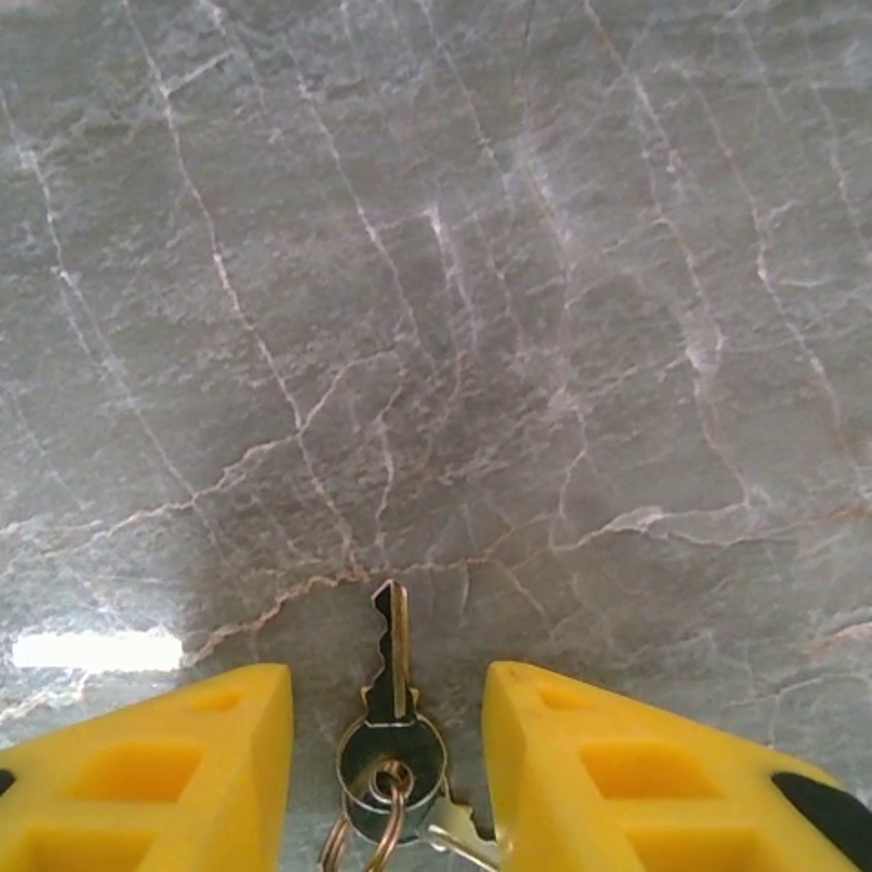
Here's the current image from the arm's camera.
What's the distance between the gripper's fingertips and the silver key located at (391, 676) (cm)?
0.3 centimetres.
